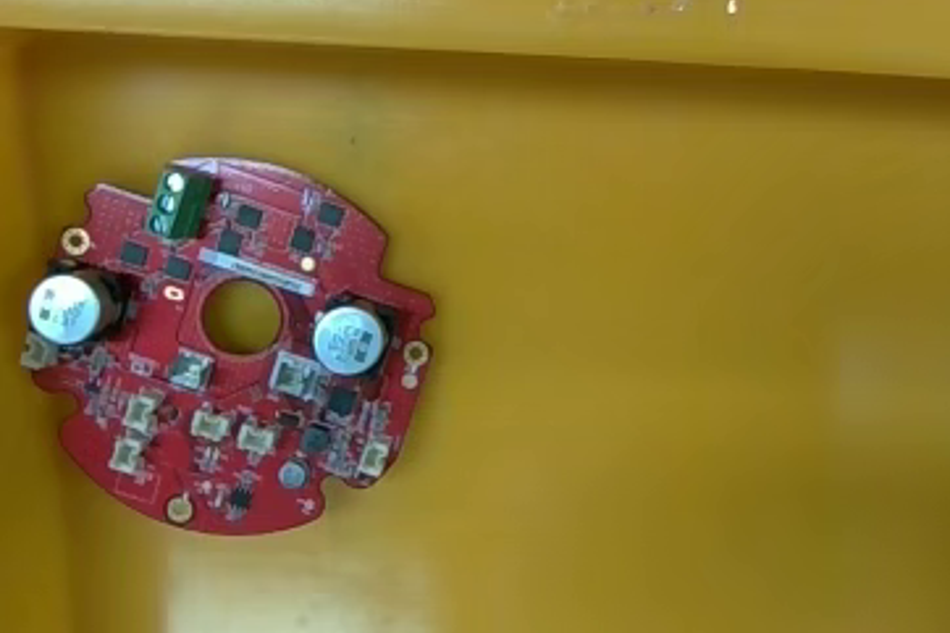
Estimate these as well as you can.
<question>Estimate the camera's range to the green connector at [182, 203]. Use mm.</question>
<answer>238 millimetres.</answer>
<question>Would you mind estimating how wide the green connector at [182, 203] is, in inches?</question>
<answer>0.5 inches.</answer>
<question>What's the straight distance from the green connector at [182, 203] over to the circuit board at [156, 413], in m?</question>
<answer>0.052 metres.</answer>
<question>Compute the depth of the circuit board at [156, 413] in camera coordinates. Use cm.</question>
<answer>24.8 centimetres.</answer>
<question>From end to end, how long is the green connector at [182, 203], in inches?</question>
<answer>0.7 inches.</answer>
